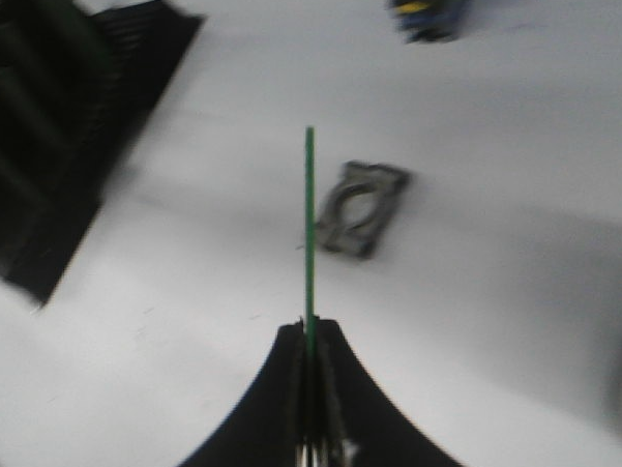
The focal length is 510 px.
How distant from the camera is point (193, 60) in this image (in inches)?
17.46

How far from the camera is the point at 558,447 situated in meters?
0.21

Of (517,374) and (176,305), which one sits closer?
(517,374)

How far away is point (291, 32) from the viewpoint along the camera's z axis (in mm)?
390

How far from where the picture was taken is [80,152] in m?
0.41

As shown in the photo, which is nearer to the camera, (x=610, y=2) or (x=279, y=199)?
(x=610, y=2)

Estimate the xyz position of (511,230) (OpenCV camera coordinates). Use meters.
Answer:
(0.098, -0.002, 0.253)

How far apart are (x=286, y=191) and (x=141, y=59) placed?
0.663 ft

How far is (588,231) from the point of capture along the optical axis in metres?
0.24

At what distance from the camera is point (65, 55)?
47.6 centimetres

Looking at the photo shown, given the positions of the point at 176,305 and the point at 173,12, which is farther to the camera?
the point at 173,12

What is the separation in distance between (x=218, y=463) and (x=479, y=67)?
0.28 metres

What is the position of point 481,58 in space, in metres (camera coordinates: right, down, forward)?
(0.098, -0.101, 0.296)

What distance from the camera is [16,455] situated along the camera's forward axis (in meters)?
0.37

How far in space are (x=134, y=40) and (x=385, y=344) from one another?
0.34 metres

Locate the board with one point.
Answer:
(308, 219)

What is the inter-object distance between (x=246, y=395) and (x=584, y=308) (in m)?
0.19

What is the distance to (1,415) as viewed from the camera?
390 mm
